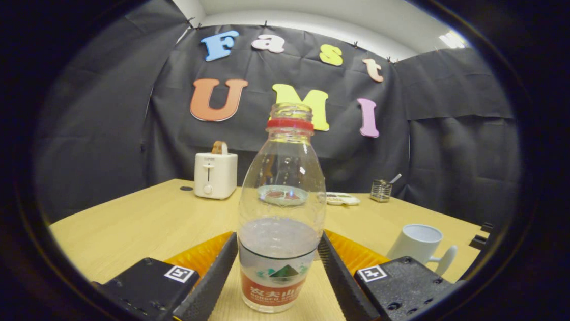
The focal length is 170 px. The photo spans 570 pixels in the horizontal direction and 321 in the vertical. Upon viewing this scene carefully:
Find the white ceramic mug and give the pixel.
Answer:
(422, 245)

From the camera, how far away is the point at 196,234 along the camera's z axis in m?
0.26

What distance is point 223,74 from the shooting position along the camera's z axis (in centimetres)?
81.3

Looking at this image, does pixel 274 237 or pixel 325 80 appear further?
pixel 325 80

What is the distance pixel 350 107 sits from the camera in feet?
3.15

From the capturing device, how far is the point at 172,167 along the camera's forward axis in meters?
0.73

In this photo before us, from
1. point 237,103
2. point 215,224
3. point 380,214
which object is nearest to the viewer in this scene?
point 215,224

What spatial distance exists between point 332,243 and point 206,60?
119.4 centimetres

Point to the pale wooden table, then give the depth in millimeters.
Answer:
(150, 225), 233 millimeters

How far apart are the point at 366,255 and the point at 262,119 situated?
0.83 meters

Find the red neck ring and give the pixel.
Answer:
[290, 125]

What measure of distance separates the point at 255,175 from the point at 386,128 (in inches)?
46.87

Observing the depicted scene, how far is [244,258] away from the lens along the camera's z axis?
0.11 meters

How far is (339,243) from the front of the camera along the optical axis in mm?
114

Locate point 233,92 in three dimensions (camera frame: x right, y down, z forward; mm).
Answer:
(-274, -429, 818)

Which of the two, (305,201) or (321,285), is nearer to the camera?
(305,201)

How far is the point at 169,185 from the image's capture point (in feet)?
1.80

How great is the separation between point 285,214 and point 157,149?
92.1cm

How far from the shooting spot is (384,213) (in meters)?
0.48

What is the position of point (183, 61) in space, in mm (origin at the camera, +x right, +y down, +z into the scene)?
(-638, -753, 739)
